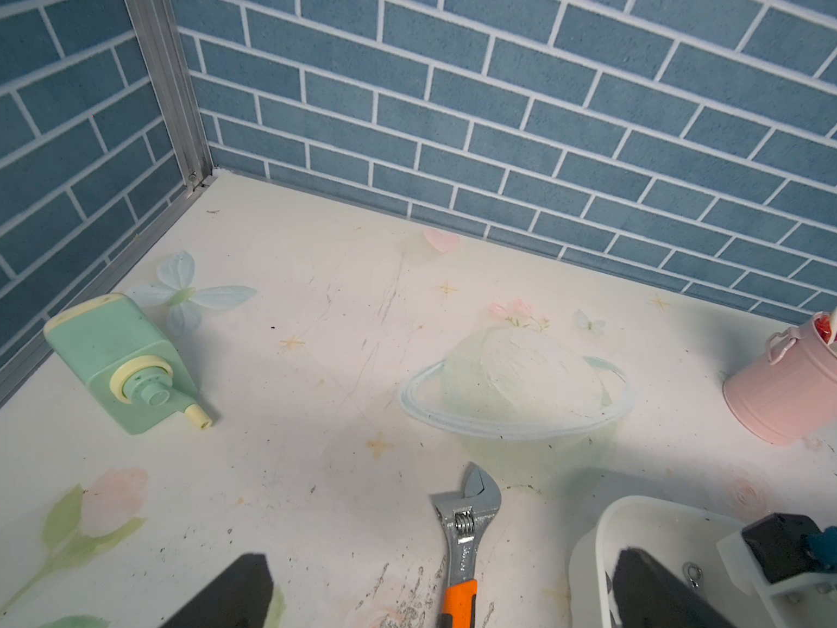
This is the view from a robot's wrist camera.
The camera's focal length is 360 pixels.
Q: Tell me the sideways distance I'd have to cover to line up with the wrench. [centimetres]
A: Probably 2.2 cm to the right.
